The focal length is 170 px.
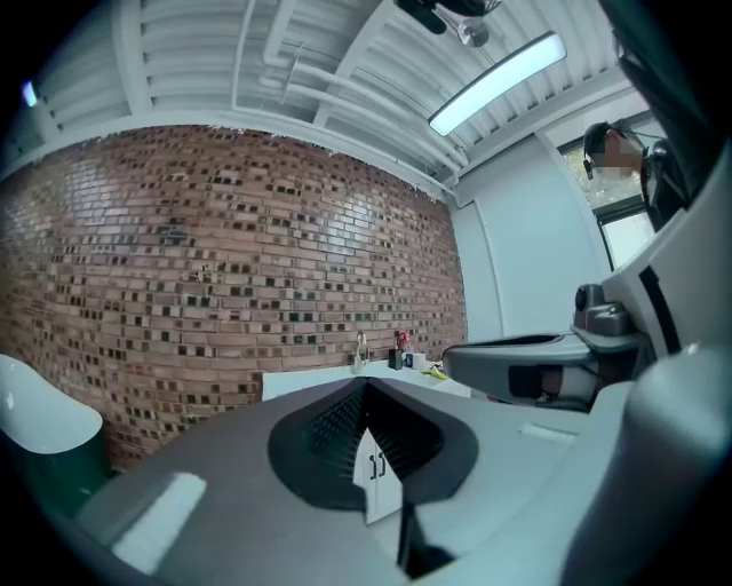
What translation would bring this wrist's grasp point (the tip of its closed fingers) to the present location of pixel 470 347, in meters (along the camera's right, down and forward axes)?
(0.070, -0.012, 0.003)

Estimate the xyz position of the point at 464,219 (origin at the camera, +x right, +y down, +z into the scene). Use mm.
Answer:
(1179, -865, 1787)

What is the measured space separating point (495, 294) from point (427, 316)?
0.805 m

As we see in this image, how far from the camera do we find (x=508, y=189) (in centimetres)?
132.3

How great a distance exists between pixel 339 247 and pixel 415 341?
891 millimetres

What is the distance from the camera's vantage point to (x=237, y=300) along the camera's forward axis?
2.428ft

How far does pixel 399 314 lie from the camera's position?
123.5 cm

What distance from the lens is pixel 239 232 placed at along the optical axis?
0.785 metres

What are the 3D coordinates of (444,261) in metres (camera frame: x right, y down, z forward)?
(0.806, -0.312, 1.654)

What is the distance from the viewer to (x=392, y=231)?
4.420 feet

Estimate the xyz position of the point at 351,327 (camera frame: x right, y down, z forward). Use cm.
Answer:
(-8.3, 21.9, 103.1)

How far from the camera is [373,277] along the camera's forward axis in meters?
1.173

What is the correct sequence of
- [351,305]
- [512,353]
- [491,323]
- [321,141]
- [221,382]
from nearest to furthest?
1. [512,353]
2. [221,382]
3. [351,305]
4. [321,141]
5. [491,323]

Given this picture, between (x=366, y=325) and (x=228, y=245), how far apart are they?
923 mm

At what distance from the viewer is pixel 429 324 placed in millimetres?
1381

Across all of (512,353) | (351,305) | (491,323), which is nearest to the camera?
(512,353)

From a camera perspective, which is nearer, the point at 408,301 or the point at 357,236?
the point at 357,236

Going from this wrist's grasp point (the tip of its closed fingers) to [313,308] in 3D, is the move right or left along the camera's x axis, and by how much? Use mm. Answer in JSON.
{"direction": "left", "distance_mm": 294}

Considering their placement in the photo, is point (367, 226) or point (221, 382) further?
point (367, 226)

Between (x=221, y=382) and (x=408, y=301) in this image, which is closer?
(x=221, y=382)

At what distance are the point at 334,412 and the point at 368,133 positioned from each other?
7.306ft

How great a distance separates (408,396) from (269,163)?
1.419 metres

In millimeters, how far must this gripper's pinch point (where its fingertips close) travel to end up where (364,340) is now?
761

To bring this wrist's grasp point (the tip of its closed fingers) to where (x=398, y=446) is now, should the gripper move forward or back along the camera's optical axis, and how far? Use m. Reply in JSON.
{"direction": "back", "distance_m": 0.040}

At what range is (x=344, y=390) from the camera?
0.291 ft

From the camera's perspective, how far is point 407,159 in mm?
1741

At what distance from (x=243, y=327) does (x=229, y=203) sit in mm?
707
